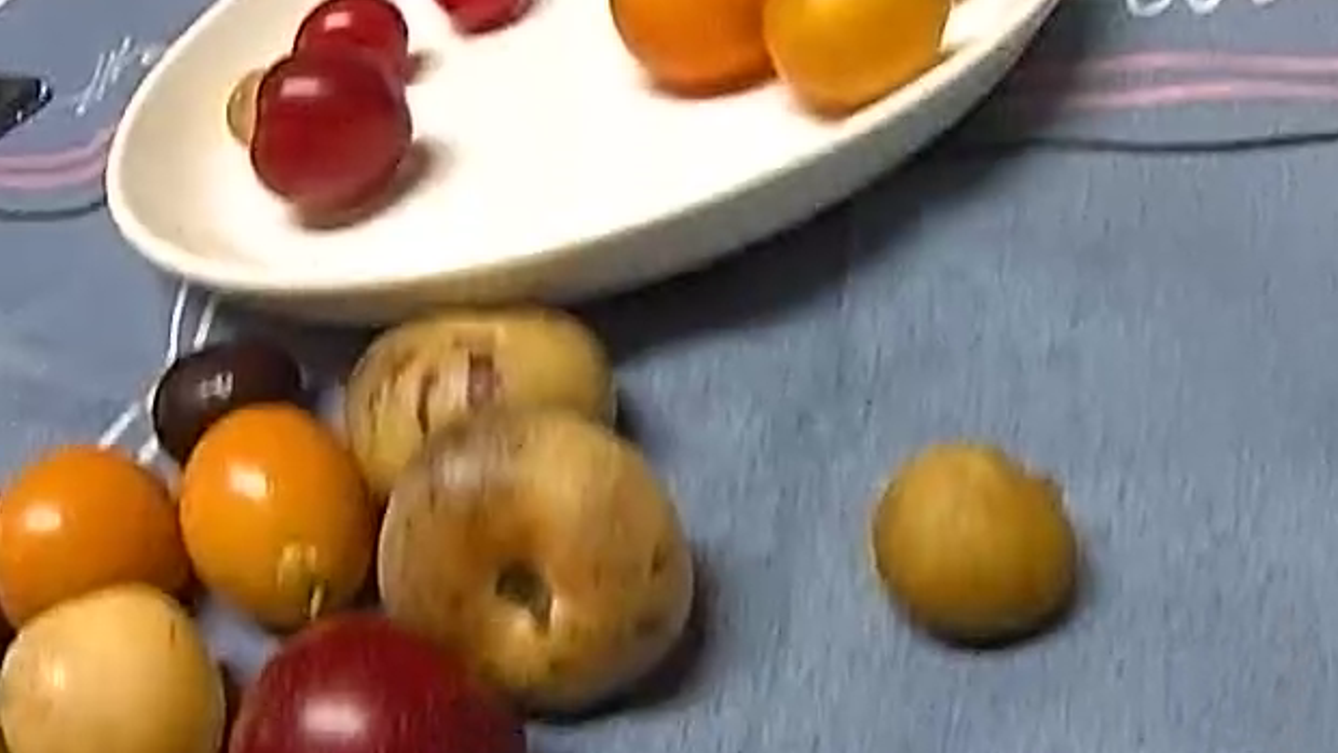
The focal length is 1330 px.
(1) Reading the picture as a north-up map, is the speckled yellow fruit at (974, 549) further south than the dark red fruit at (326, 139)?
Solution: yes
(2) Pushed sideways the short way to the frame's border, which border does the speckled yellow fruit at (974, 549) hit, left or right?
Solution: right
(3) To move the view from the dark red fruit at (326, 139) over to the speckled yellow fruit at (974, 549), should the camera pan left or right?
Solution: right
